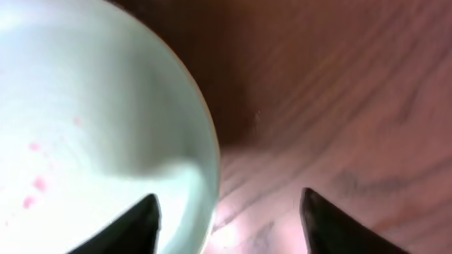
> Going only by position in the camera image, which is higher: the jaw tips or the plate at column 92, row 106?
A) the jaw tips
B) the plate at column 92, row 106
B
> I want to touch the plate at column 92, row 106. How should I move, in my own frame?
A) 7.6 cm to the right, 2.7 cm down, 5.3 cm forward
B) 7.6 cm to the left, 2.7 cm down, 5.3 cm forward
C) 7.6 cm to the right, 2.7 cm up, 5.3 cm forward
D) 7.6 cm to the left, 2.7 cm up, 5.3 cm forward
D
